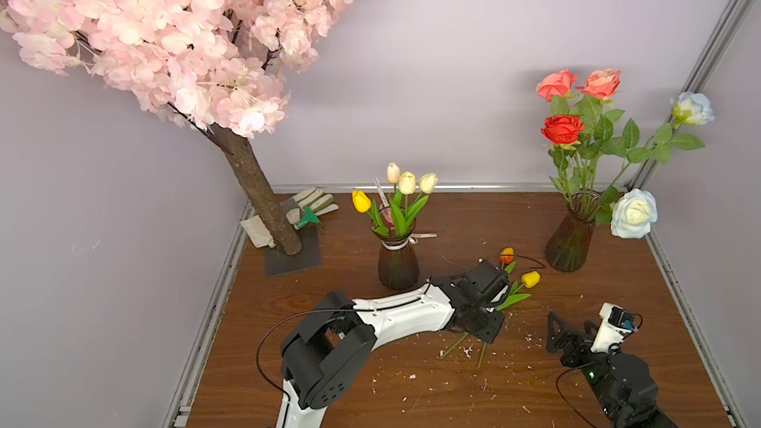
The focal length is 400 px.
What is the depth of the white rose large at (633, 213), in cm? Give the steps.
Endpoints: (633, 188), (633, 238)
Actual span ≈ 8.9 cm
Span in the image = 238 − 188 = 50 px
Depth = focal length × actual span ÷ span in the image = 400 × 8.9 ÷ 50 = 71.2 cm
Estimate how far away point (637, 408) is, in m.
0.62
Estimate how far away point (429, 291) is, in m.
0.65
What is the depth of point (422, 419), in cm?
82.3
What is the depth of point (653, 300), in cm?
99.5
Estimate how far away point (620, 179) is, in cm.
88.9
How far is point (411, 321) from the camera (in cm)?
58.1
